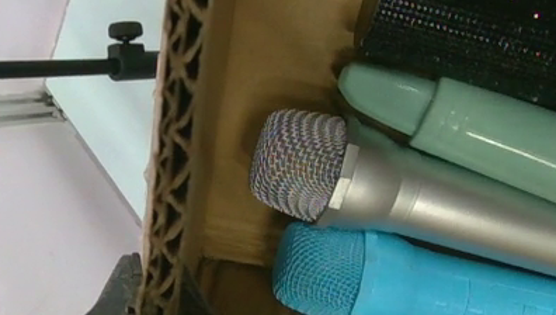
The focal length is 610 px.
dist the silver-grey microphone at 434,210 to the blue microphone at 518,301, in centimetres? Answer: 4.5
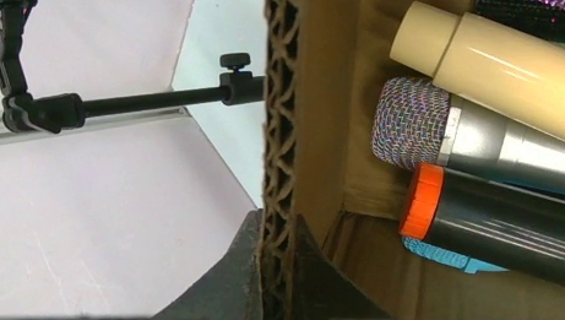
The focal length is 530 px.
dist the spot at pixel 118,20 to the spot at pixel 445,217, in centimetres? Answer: 56.4
